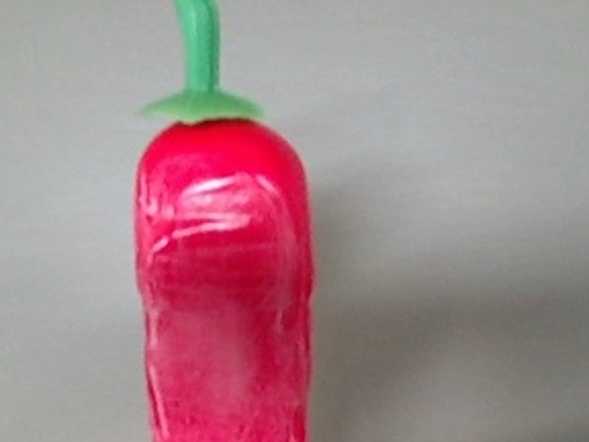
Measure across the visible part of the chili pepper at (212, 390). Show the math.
Real size: about 2.6 cm
Endpoints: (150, 390), (307, 390)
Apparent size = 307 - 150 = 157 px
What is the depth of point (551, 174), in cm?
20.0
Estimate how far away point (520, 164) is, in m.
0.200
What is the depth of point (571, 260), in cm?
20.1
